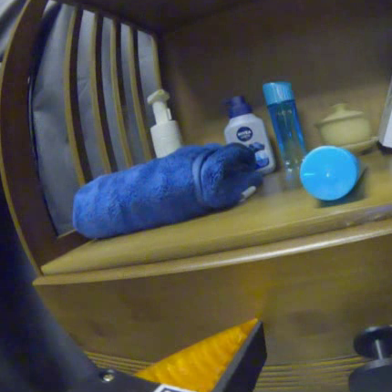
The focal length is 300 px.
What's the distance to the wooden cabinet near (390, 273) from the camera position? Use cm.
I'd say 11.1 cm.
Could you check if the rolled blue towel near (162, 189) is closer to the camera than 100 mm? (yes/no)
no
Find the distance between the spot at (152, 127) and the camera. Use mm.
That's 472 mm.
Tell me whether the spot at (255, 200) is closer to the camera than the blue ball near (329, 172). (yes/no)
no
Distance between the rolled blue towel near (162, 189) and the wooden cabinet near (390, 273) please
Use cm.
They're about 17.5 cm apart.
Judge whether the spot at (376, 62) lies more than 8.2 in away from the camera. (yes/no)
yes
